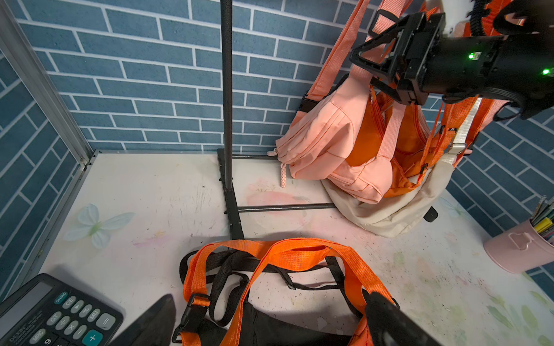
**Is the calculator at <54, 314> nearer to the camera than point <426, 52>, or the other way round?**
Point <426, 52> is nearer.

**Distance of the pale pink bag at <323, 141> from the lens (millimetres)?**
364 mm from the camera.

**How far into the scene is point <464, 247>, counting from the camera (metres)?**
The camera is 0.553 m from point <464, 247>.

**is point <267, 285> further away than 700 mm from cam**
No.

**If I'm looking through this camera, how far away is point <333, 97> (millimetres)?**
It's 329 mm away.

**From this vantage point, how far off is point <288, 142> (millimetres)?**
It's 446 mm away.

